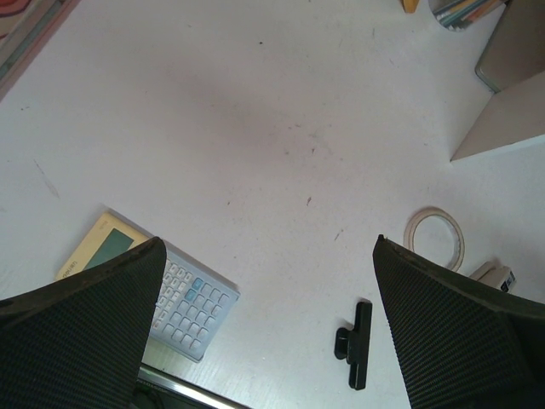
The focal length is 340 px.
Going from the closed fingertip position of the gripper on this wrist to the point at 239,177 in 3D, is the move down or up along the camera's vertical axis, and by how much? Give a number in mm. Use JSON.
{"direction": "up", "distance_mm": 48}

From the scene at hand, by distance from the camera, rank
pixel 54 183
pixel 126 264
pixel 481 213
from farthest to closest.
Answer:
pixel 481 213, pixel 54 183, pixel 126 264

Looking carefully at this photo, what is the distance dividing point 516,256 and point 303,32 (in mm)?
443

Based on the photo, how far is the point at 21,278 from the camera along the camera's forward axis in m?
0.311

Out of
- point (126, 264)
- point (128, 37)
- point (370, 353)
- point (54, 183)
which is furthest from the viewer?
point (370, 353)

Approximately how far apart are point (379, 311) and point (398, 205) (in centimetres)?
13.8

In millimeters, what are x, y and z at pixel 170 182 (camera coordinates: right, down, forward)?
(-110, -23, 360)

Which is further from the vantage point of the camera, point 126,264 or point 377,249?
point 377,249

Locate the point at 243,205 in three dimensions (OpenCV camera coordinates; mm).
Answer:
(-33, 2, 381)

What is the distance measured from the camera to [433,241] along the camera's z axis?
0.451 m

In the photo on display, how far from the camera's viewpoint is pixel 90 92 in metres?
0.347

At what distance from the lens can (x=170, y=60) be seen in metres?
0.375

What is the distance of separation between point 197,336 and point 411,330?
0.280 m

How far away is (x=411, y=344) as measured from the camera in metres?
0.110

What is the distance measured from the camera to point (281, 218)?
0.392 metres

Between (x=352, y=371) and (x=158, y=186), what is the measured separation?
12.16 inches

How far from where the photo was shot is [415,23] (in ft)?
1.587

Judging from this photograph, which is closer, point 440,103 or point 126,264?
point 126,264

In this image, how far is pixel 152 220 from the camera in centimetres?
35.1

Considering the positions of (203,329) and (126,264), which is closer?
(126,264)

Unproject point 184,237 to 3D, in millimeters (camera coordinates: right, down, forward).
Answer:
(-95, 35, 358)

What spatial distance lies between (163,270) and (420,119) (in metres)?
0.435

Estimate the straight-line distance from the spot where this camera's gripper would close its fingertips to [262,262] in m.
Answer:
0.236

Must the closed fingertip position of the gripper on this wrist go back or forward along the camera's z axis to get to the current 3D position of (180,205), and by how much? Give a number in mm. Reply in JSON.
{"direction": "forward", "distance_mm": 211}

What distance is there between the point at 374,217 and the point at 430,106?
0.190 metres

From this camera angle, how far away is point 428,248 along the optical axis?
44.7 centimetres

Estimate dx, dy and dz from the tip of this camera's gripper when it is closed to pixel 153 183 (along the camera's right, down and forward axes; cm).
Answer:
(-12.5, -4.0, 20.6)
